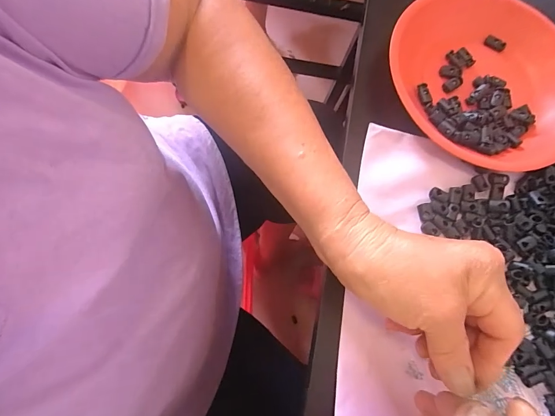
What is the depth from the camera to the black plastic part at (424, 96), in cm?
32.0
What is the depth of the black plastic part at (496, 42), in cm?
35.1
